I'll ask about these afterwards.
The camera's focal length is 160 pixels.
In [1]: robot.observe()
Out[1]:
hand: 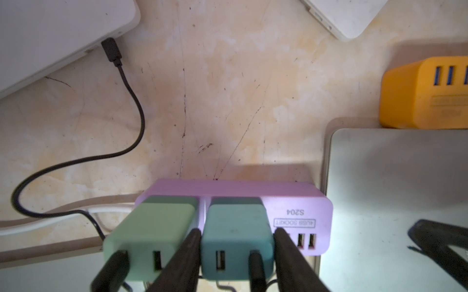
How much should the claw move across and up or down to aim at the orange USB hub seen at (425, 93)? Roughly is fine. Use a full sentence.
The planar move that aligns the end effector with the orange USB hub seen at (425, 93) is 139 mm right and 65 mm up.
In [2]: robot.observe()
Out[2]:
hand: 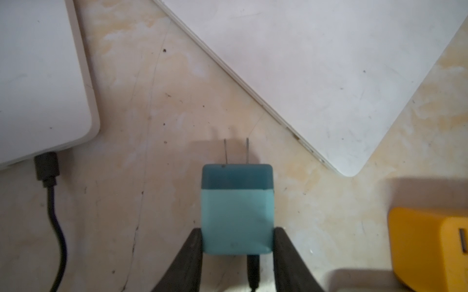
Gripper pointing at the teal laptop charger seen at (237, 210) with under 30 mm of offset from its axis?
yes
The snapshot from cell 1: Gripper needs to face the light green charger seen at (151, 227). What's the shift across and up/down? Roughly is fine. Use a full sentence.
Centering the claw on the light green charger seen at (151, 227) means moving it 47 mm left and 8 mm up.
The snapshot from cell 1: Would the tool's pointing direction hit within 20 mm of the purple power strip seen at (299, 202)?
no
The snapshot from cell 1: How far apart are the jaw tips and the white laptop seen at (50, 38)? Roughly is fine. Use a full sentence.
Measured at the fingertips, my distance to the white laptop seen at (50, 38) is 196 mm.
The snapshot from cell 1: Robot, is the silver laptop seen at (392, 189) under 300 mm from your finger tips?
yes
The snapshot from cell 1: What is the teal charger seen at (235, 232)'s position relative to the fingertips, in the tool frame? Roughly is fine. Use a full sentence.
Getting the fingertips onto the teal charger seen at (235, 232) requires moving 0 mm left, 9 mm up and 4 mm back.
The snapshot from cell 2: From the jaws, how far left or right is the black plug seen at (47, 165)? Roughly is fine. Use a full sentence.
For the fingers to line up with the black plug seen at (47, 165), the hand should shift 115 mm left.
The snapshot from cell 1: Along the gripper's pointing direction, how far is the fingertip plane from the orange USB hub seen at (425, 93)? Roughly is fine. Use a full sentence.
The forward distance from the fingertips along the approach axis to the orange USB hub seen at (425, 93) is 60 mm.
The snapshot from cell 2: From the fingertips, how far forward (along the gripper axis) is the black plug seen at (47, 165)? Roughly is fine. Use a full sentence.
The along-axis distance from the fingertips to the black plug seen at (47, 165) works out to 21 mm.
